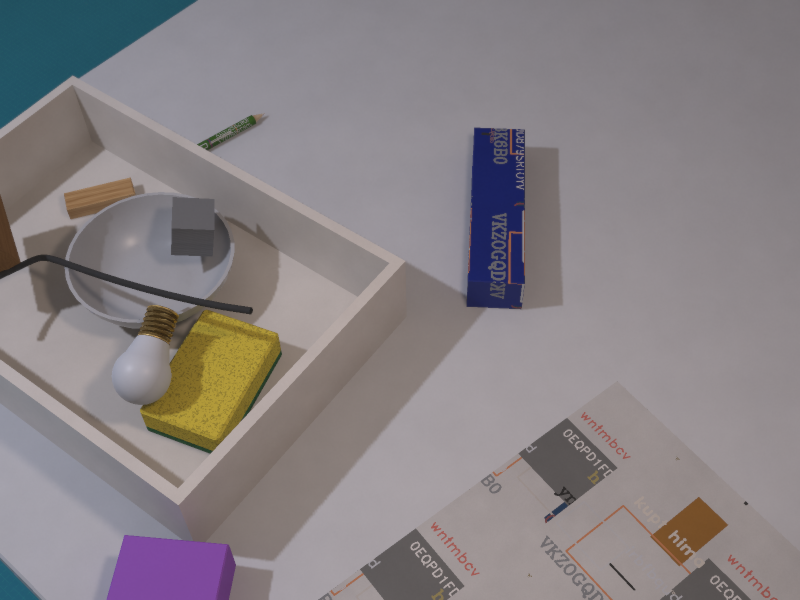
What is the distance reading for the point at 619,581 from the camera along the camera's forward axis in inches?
29.55

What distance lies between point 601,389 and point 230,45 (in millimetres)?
548

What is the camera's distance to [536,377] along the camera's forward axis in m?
0.855

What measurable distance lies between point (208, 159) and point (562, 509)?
1.363ft

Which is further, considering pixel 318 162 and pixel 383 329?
pixel 318 162

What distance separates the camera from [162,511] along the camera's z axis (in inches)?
29.63

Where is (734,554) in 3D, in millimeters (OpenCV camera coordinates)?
(242, 184, 761)

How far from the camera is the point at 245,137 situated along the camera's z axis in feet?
3.369

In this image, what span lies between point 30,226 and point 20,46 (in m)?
1.233

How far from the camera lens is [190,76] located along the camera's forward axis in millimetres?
1082

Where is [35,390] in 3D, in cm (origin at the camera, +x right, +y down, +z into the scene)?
(-26.5, 6.6, 76.7)

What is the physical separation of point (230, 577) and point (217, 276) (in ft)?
0.878

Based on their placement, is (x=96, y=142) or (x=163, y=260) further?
(x=96, y=142)

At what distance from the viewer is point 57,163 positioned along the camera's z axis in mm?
998

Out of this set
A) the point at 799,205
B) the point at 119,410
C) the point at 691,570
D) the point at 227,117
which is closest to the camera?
the point at 691,570

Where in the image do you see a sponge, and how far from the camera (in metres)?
(213,381), 0.819 metres

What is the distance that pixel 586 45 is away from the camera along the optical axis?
1100mm

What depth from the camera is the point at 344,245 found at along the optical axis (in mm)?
858
